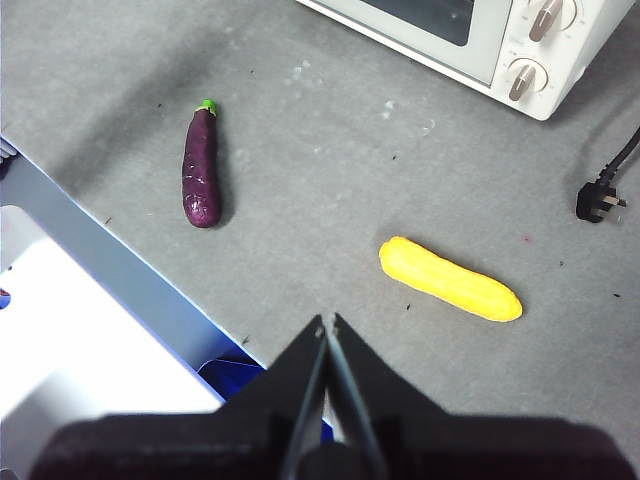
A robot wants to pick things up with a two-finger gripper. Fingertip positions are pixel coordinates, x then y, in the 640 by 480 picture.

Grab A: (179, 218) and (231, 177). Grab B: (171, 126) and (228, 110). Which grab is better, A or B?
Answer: A

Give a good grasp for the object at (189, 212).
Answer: [[173, 171], [235, 153]]

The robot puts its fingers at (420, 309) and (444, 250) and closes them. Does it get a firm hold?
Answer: Yes

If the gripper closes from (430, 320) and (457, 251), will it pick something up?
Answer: Yes

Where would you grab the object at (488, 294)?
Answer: [[432, 310], [457, 261]]

